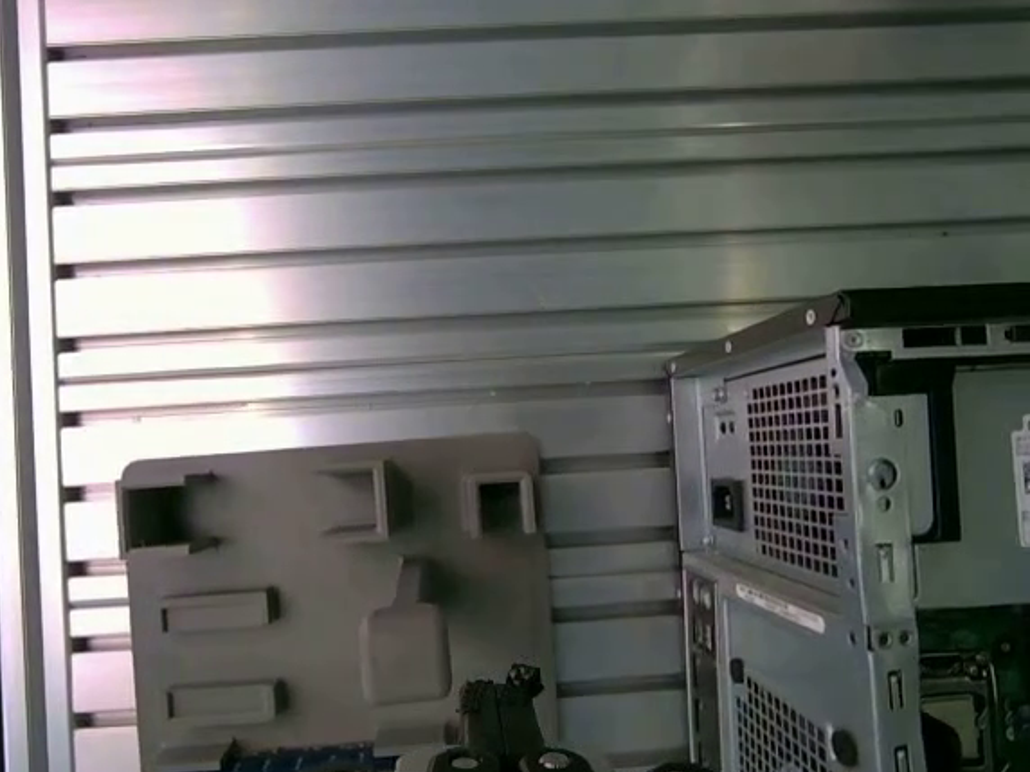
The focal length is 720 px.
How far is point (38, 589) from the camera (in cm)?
37.8
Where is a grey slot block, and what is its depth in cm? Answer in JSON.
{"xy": [427, 609], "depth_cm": 23.8}
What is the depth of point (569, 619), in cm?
38.3
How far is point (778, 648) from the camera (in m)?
0.269
